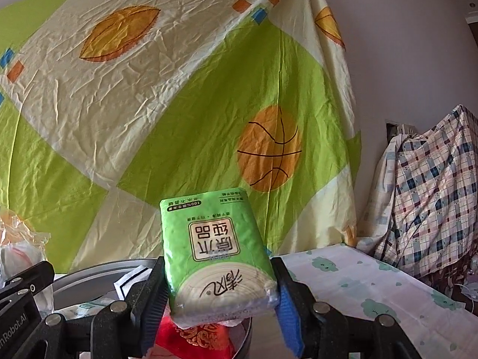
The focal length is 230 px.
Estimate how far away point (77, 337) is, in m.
0.060
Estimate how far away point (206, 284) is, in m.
0.094
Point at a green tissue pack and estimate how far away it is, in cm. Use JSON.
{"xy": [220, 276], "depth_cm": 9.6}
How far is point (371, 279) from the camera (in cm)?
31.4
